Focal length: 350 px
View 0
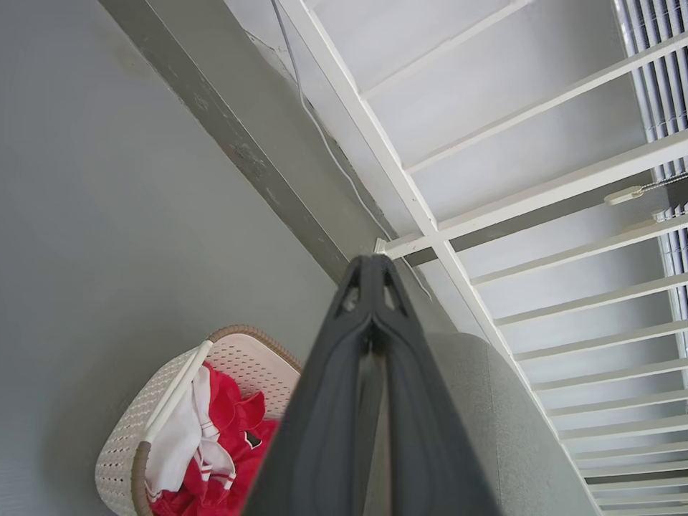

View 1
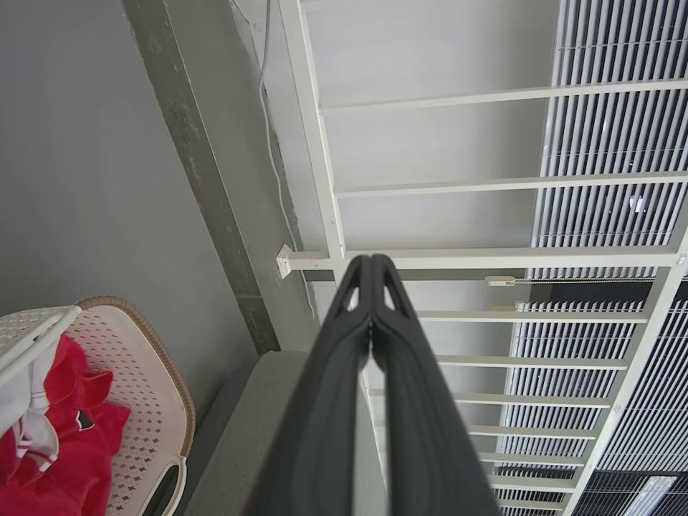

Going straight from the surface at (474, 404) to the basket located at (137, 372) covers 1120 millimetres.
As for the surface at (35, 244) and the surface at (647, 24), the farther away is the surface at (647, 24).
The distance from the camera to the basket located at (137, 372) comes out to 480 millimetres.
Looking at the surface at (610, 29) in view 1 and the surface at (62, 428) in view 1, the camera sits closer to the surface at (62, 428) in view 1.
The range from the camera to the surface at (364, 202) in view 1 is 1086 millimetres.
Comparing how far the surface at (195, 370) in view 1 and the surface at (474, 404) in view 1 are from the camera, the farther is the surface at (474, 404) in view 1.
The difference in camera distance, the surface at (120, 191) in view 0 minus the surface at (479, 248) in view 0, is -632 millimetres.
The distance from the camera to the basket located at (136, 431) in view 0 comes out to 334 millimetres.
